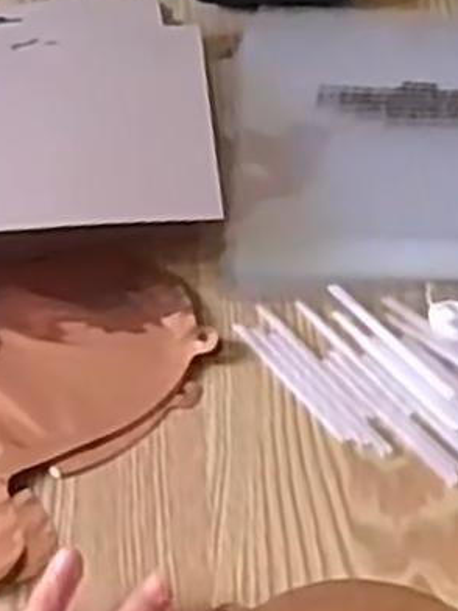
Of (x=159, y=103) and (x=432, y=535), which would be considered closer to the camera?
(x=432, y=535)

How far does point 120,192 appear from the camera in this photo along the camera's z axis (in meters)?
0.589

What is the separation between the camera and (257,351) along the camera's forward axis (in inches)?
21.91

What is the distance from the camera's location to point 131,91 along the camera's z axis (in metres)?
0.638

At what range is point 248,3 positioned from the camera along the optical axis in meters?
0.738

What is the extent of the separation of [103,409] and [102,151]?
0.482 ft

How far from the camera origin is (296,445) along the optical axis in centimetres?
52.6

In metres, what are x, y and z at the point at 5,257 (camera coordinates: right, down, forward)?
(-0.119, -0.025, 0.613)

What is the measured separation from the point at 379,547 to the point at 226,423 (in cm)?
8.5

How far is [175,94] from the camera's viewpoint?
63.2 cm

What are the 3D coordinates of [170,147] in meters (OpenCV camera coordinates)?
(-0.031, -0.083, 0.608)

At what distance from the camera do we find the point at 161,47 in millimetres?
657

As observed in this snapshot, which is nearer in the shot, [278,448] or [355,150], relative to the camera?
[278,448]

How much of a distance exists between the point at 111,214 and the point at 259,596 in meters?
0.201

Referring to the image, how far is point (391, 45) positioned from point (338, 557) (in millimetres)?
337

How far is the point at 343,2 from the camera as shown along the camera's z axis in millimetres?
739

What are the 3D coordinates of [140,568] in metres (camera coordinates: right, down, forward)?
(-0.036, 0.105, 0.487)

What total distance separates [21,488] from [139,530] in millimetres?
55

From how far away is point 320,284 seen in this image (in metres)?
0.582

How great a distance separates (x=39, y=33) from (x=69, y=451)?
0.271 meters

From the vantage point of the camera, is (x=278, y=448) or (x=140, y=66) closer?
(x=278, y=448)
